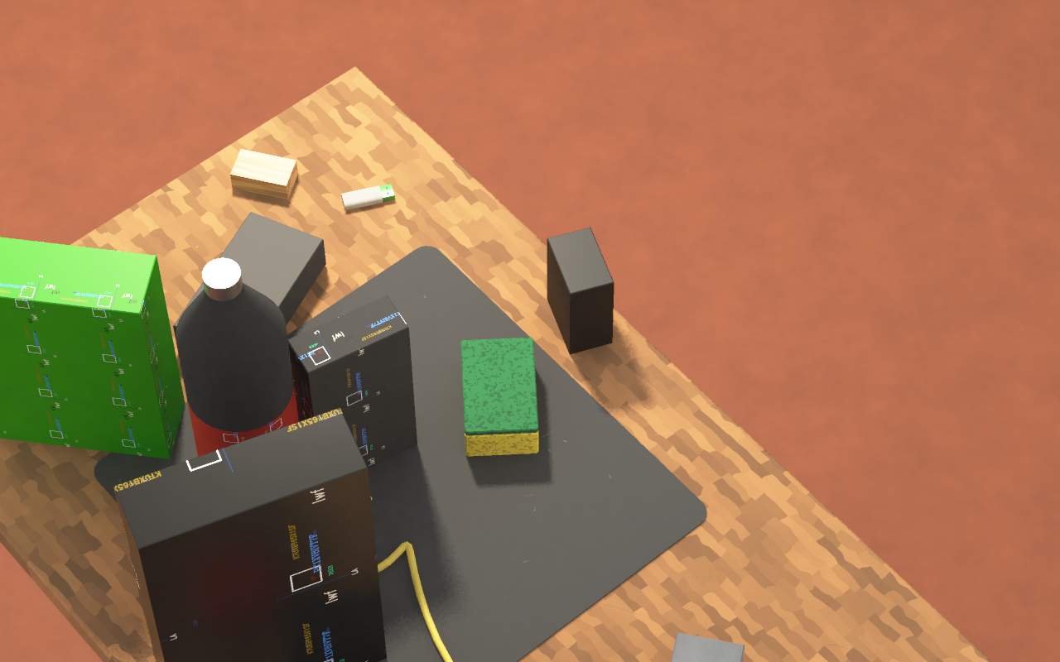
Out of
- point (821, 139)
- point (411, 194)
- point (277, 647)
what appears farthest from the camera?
point (821, 139)

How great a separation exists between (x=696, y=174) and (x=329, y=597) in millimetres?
1355

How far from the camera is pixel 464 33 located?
3586 mm

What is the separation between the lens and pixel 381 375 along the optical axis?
7.651 ft

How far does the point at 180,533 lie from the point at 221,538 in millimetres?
38

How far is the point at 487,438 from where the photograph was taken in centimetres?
241.3

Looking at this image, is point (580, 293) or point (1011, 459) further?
point (1011, 459)

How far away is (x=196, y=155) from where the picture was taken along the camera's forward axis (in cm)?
347.2

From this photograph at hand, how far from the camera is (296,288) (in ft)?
8.235

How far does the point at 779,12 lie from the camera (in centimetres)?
360.3

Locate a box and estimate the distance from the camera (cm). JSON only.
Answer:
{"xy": [259, 550], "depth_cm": 211.3}

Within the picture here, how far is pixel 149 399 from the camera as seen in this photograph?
7.753 ft

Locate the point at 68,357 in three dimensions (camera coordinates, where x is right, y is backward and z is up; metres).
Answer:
(-0.384, -2.329, -0.022)

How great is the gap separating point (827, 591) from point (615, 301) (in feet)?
3.356

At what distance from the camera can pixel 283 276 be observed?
2.504m

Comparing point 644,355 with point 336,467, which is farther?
point 644,355

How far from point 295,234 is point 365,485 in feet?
1.587

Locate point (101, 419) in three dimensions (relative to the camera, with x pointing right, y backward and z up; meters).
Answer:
(-0.367, -2.400, -0.076)
